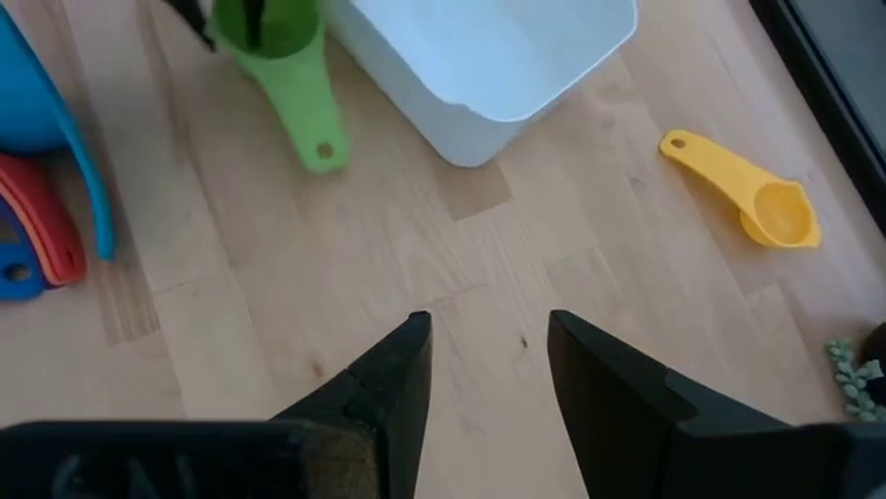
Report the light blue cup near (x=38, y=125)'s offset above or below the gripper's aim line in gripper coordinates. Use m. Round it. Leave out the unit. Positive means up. 0.04
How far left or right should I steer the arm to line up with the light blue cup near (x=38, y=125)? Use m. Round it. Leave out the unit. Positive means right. -0.22
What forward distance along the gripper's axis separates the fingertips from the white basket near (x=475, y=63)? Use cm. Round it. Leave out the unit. 26
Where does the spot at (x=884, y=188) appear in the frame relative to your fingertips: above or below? above
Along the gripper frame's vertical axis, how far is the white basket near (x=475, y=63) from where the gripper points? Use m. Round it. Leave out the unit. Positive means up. 0.07
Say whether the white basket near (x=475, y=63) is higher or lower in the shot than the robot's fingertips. higher
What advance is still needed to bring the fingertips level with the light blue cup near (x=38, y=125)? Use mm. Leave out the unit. 142
